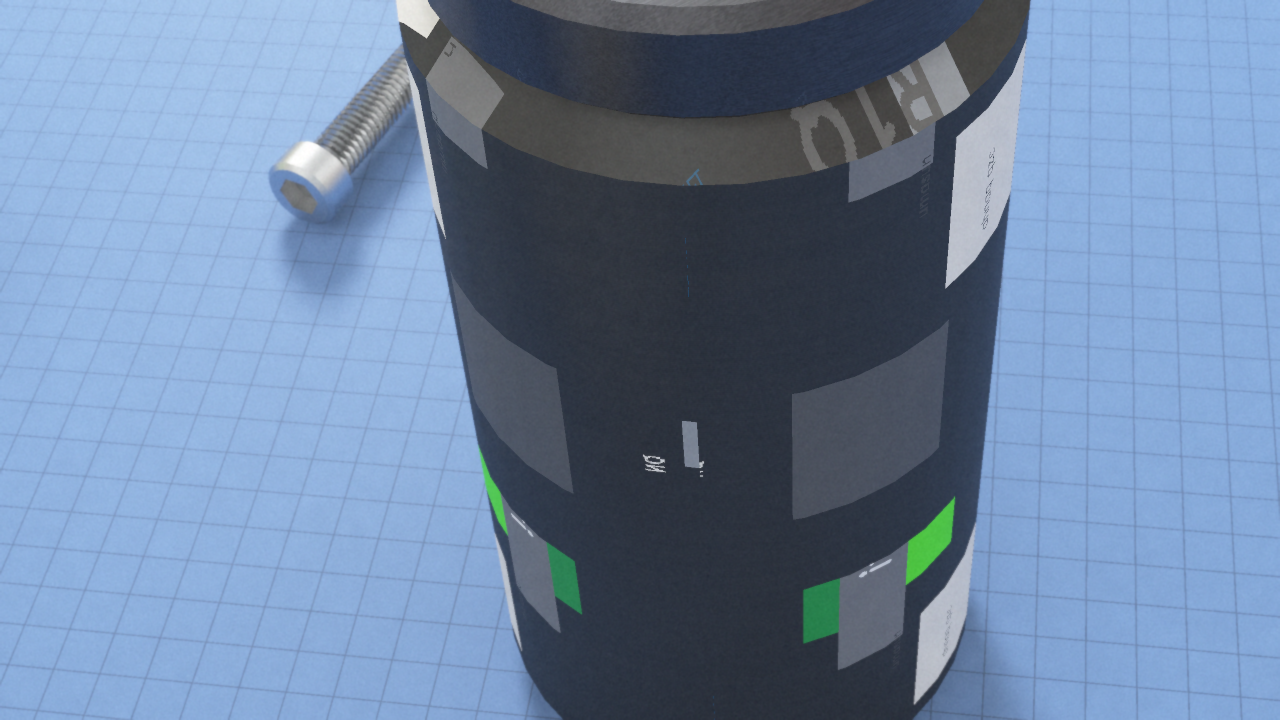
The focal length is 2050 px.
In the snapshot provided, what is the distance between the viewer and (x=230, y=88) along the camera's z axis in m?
0.436

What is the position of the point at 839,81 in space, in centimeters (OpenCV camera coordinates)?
(2.1, -2.9, 21.4)

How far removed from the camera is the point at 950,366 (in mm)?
259

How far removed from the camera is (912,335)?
247 millimetres

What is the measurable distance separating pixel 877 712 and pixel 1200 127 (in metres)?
0.162

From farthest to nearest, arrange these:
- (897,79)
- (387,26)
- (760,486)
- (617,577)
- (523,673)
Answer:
(387,26)
(523,673)
(617,577)
(760,486)
(897,79)

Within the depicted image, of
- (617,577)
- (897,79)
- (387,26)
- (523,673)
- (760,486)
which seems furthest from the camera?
(387,26)

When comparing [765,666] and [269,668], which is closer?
[765,666]

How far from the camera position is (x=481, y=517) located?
357 millimetres

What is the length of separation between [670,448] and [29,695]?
142 mm

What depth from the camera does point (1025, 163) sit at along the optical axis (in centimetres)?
40.7

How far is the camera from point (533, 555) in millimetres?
290

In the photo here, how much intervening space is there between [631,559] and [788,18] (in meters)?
0.091

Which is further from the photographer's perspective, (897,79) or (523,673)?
(523,673)

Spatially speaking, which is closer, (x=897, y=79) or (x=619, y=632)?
(x=897, y=79)

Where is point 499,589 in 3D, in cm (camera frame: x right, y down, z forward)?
(-2.4, 3.9, 34.6)

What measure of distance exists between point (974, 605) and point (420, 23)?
0.153 meters

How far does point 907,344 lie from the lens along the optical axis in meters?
0.247

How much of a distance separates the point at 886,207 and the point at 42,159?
0.821ft

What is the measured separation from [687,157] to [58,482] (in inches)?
7.49

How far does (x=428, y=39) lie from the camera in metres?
0.233

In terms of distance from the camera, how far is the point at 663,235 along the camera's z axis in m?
0.224

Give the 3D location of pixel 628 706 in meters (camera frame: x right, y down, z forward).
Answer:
(-0.002, 0.051, 0.302)
